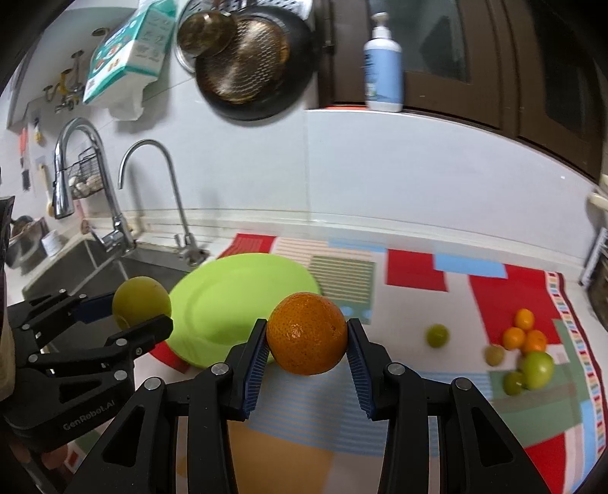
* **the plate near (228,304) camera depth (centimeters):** 31.3
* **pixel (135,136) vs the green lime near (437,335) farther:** pixel (135,136)
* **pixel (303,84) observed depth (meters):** 0.291
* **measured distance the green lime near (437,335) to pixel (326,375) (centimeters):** 13.6
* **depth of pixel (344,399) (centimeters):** 20.0
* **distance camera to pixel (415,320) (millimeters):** 280
